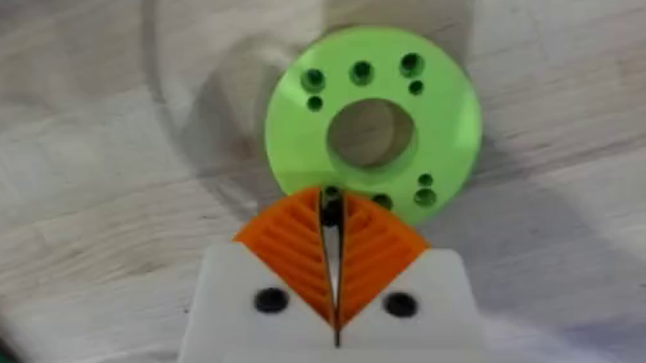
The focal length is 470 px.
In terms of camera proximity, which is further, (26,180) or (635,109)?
(26,180)

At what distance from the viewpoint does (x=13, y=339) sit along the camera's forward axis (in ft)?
0.906

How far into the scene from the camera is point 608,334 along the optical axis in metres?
0.252

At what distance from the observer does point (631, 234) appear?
0.745ft

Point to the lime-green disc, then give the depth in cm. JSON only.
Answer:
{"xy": [370, 114], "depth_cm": 20.9}

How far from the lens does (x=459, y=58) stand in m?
0.198

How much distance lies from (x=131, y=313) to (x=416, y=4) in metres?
0.220

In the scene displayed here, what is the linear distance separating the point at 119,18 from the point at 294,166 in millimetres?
98

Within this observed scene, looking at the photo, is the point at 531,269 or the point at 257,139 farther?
the point at 531,269

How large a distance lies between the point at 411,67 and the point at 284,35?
5.5cm

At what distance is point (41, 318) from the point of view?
10.59 inches

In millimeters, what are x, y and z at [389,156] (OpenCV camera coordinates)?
(31, -12, 216)

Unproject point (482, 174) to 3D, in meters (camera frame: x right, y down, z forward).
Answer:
(0.075, -0.003, 0.219)

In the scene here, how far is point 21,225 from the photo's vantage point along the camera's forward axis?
0.244 metres

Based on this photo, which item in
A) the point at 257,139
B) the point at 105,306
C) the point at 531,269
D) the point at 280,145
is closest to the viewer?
the point at 280,145

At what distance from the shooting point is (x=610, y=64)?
196 millimetres

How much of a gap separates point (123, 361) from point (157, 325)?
37 millimetres

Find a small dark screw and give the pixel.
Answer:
(330, 208)

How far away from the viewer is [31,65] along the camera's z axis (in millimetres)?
210
